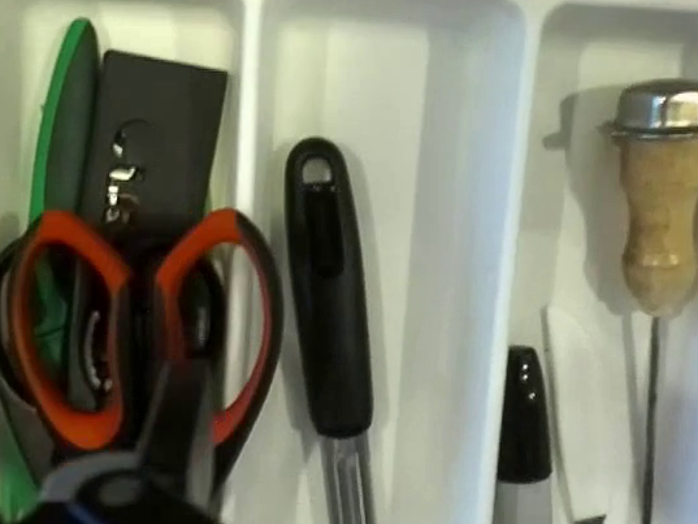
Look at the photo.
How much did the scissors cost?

The photo doesn't show a price, so I can't tell what they cost.

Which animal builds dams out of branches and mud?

The beaver

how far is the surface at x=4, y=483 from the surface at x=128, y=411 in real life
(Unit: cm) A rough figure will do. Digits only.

7

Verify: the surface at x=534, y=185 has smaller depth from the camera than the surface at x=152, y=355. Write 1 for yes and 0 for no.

0

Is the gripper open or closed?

I can't tell, because no gripper fingers can be clearly made out in the photo.

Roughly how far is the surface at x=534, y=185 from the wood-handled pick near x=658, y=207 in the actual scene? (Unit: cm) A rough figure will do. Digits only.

4

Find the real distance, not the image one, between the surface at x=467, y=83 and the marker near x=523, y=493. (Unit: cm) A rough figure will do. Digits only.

15

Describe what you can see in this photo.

A white tray with dividers holds several tools and utensils. On the left are scissors with orange and black handles, lying over a green and black handle and a flat dark piece, and in the middle is a tool with a black handle and a metal shaft. On the right are a tool with a wooden handle and metal cap, an object with a shiny black top and grey body, and a pale, thin object.

